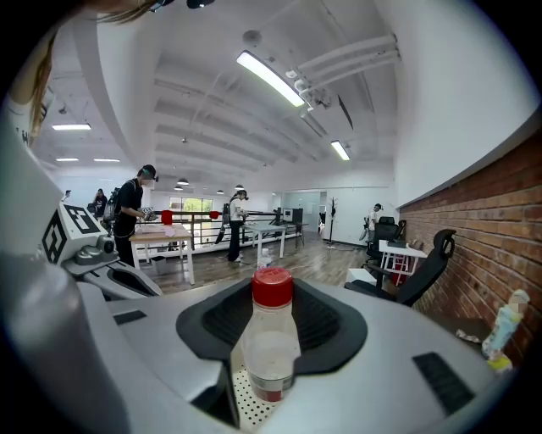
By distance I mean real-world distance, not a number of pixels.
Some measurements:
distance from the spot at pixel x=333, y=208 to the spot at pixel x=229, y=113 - 4.7 m.
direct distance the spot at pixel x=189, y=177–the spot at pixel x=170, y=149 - 2.0 m.
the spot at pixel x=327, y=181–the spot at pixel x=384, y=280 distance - 4.1 m.
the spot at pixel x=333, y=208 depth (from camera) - 4.7 m.
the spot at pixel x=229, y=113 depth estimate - 2.7 m.
